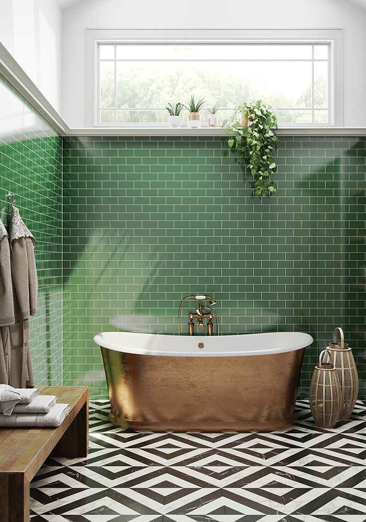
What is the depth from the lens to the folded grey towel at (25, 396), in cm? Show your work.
Opposite edges: (14, 391), (39, 390)
Actual span across the line of sight: about 13.0 cm
Span in the image = sqrt((39 - 14)^2 + (391 - 390)^2) = 25 px
Focal length: about 500 px
Depth = focal length * actual span / span in the image = 500 * 13.0 / 25 = 260.0 cm
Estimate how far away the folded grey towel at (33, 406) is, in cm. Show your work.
Opposite edges: (17, 404), (55, 404)
Actual span across the line of sight: about 20.1 cm
Span in the image = 55 - 17 = 38 px
Depth = focal length * actual span / span in the image = 500 * 20.1 / 38 = 264.5 cm
